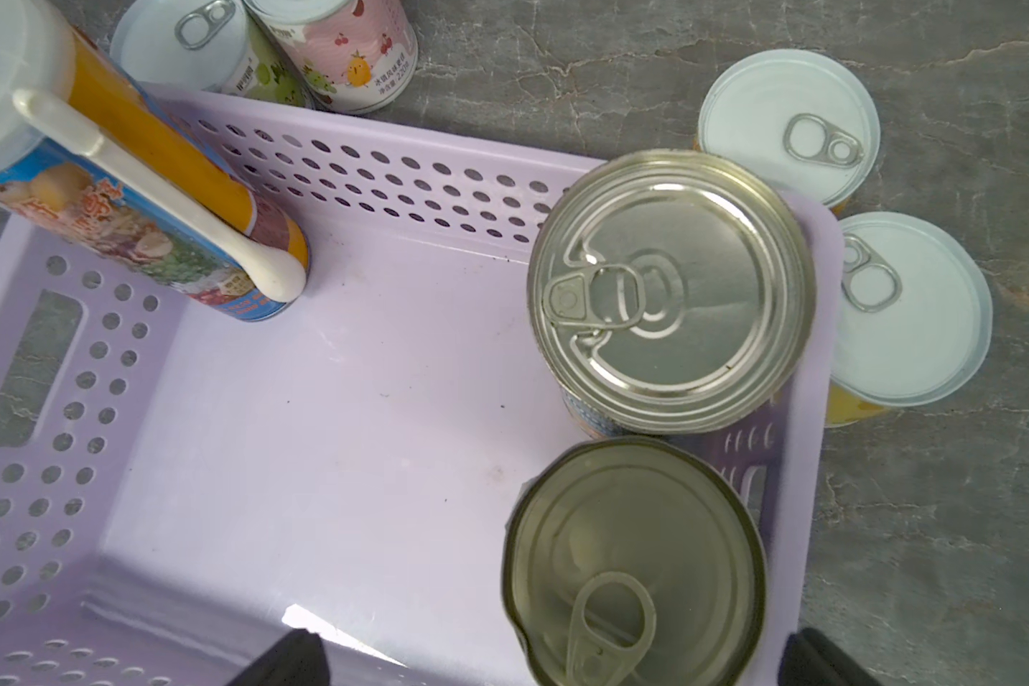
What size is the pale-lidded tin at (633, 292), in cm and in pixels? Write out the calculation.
Real size ≈ 8.4 cm
Edge pixels: (528, 292), (814, 292)
Size in the image = 814 − 528 = 286 px
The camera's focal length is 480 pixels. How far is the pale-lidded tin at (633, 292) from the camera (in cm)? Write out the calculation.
Distance from the camera = focal length × real size ÷ size in the image = 480 × 8.4 ÷ 286 = 14.1 cm
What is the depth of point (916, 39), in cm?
27.7
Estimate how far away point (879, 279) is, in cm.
19.4
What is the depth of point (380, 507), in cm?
25.2
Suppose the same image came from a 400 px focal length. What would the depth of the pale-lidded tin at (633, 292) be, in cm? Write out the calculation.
Distance from the camera = focal length × real size ÷ size in the image = 400 × 8.4 ÷ 286 = 11.7 cm
